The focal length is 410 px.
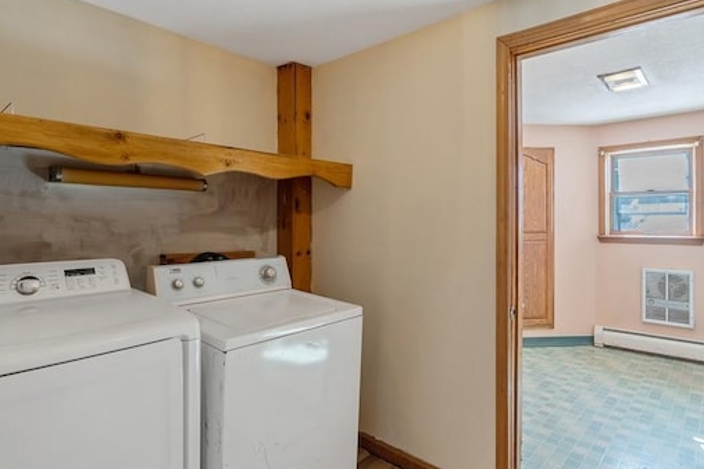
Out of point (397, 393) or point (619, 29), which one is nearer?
point (619, 29)

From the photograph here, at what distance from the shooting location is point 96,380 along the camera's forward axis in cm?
112

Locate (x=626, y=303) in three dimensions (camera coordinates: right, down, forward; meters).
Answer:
(2.73, 0.68, 3.81)

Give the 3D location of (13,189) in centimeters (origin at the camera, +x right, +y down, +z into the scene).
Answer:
(-131, -18, 170)

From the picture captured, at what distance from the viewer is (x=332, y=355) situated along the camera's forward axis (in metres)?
1.67

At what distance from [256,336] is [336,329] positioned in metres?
0.37

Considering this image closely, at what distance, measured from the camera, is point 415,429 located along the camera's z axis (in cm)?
202

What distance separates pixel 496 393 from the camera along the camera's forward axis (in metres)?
1.70

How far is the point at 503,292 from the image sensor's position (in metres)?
1.67

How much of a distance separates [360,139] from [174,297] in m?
1.22

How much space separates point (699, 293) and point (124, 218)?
447cm

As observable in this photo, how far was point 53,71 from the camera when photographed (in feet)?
5.86

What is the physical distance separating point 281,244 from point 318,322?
40.0 inches

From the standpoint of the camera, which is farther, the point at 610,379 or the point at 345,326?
the point at 610,379

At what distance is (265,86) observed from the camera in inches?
98.4

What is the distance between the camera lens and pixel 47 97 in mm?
1779

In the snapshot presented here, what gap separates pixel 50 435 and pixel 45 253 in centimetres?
97

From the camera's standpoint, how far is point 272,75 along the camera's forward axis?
8.28ft

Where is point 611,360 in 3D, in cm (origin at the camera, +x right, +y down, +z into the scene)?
(238, 115, 354)

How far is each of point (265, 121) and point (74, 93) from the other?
0.95 meters

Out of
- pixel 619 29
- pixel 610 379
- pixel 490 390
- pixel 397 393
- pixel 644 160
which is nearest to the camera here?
pixel 619 29

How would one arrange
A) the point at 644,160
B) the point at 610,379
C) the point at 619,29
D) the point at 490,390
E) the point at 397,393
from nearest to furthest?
the point at 619,29
the point at 490,390
the point at 397,393
the point at 610,379
the point at 644,160

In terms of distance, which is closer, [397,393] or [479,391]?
[479,391]
